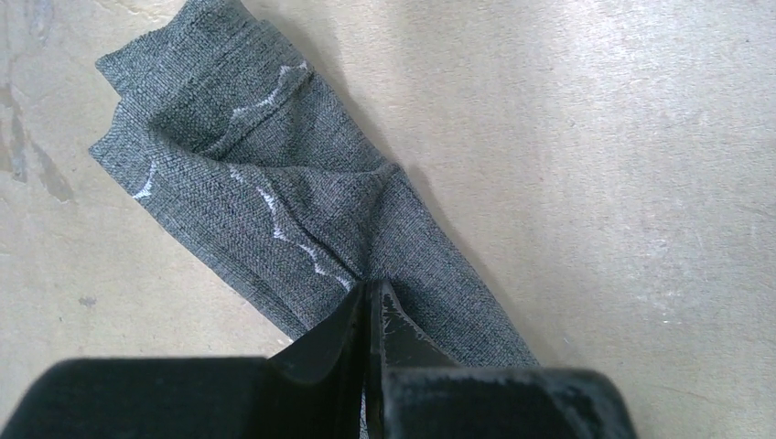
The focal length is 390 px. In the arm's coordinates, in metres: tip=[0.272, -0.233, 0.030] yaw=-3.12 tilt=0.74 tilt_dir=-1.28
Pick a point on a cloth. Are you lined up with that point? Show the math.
Cloth: pixel (235, 148)
Where the gripper would land if lowered vertically: (386, 276)
Error right in the image ≈ -0.045 m
Error up in the image ≈ 0.052 m
Image right, in the arm's axes = (cos(yaw), sin(yaw)) = (cos(-3.12), sin(-3.12)) = (-1.000, -0.022)
Image up, in the arm's axes = (-sin(yaw), cos(yaw)) = (0.022, -1.000)
Move = error right × image right + error up × image up = -0.045 × (-1.000, -0.022) + 0.052 × (0.022, -1.000) = (0.046, -0.051) m
Target = tip + move = (0.272, -0.233) + (0.046, -0.051) = (0.318, -0.284) m
Length of the move = √(0.046² + (-0.051)²) = 0.069 m
Lined up (within 0.02 m)? 0.069 ≥ 0.02, so no
